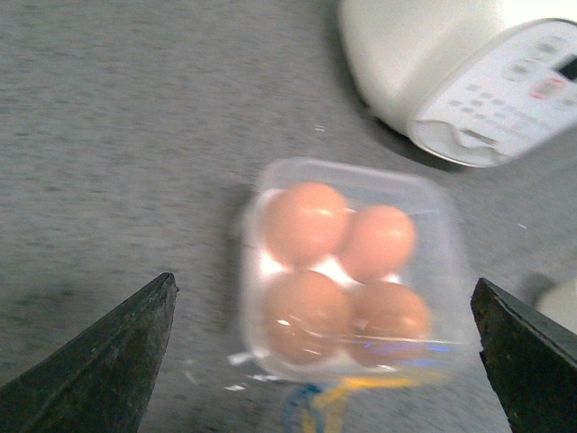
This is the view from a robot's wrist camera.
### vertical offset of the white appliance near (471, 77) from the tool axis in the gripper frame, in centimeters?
Move 3 centimeters up.

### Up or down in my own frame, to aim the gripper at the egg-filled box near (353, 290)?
The gripper should go down.

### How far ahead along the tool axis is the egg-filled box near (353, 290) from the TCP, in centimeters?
Around 5 centimeters to go.

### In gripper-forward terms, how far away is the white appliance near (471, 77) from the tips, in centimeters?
18 centimeters more.

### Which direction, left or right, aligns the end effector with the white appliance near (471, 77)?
Right, as far as I can tell.

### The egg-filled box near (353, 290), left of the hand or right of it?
Right, as far as I can tell.

